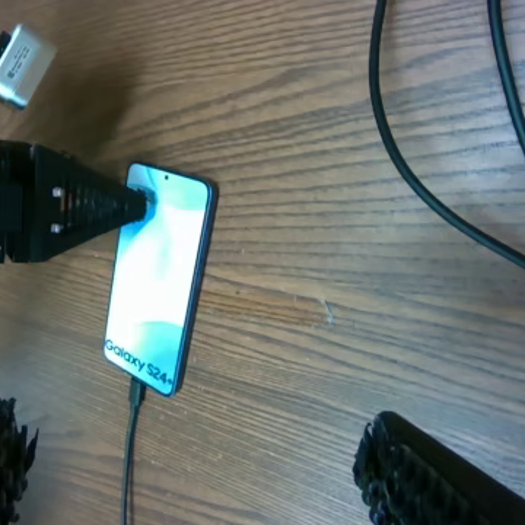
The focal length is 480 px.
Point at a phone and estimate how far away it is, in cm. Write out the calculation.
Location: (162, 247)
Opposite edges: (136, 377), (175, 174)
Apparent size = √((175 − 136)² + (377 − 174)²) = 207 px
Real size ≈ 15.5 cm
Distance = focal length × real size ÷ apparent size = 480 × 15.5 ÷ 207 = 35.9 cm
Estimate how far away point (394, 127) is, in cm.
24.3
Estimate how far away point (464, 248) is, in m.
0.231
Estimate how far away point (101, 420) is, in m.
0.406
